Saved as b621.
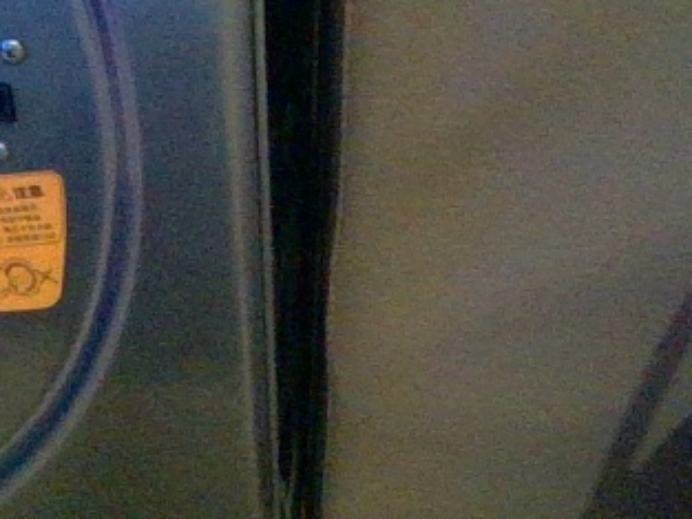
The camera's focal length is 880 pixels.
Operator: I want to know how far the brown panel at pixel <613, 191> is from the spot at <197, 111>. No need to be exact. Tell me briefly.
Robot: Straight line: 0.15 metres.
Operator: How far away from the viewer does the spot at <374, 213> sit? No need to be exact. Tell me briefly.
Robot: It's 0.33 metres away.
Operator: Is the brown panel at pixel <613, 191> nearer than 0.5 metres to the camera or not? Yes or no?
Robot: Yes.
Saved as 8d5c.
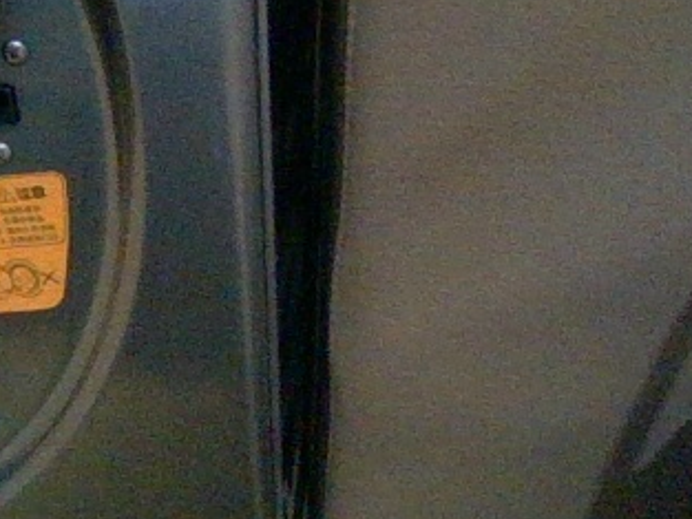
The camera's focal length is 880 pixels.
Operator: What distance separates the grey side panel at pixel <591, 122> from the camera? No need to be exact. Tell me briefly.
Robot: Roughly 0.30 metres.
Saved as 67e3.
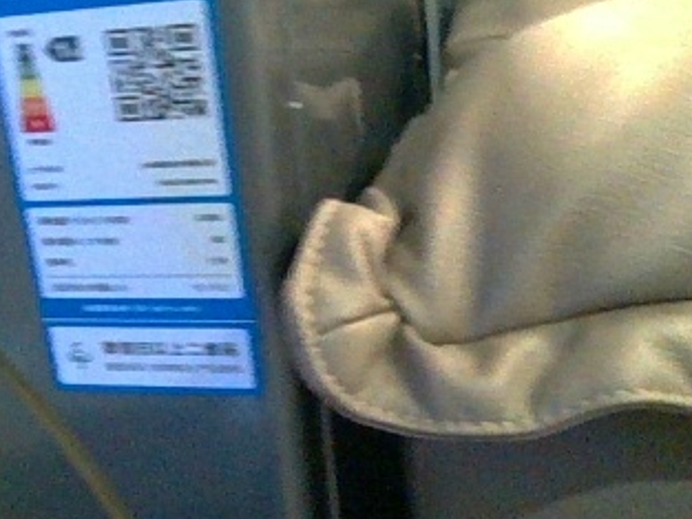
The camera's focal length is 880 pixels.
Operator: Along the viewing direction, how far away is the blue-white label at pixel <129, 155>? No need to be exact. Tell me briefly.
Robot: Close to 0.24 metres.
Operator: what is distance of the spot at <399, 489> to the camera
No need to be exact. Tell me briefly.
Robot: Looks like 0.32 metres.
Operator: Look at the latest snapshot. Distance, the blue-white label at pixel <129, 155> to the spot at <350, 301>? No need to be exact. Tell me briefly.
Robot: About 0.07 metres, straight-line.
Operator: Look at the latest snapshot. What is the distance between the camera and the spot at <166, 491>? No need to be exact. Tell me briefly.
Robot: 0.28 metres or so.
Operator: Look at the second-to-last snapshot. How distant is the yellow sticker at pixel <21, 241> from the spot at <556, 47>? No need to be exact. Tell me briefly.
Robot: It comes to 0.20 metres.
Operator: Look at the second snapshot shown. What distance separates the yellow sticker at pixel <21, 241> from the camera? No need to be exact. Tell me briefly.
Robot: That's 0.31 metres.
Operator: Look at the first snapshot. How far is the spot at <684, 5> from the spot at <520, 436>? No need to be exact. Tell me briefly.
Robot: Roughly 0.19 metres.
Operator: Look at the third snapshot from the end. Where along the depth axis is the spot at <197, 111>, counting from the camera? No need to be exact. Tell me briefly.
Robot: 0.28 metres or so.
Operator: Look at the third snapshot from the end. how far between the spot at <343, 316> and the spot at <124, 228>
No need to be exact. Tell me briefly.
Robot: I get 0.10 metres.
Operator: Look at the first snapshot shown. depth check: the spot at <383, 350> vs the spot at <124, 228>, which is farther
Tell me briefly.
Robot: The spot at <383, 350> is the farther one.
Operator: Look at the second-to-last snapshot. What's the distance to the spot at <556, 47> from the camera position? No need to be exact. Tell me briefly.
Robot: Looks like 0.29 metres.
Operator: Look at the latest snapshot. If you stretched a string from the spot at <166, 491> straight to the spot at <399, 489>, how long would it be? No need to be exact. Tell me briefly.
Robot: About 0.08 metres apart.
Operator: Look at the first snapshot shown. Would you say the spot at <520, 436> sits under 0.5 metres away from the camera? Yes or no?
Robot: Yes.
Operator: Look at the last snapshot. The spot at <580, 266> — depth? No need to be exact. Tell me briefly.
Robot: Around 0.24 metres.
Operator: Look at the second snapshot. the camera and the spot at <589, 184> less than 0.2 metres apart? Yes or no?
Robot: No.
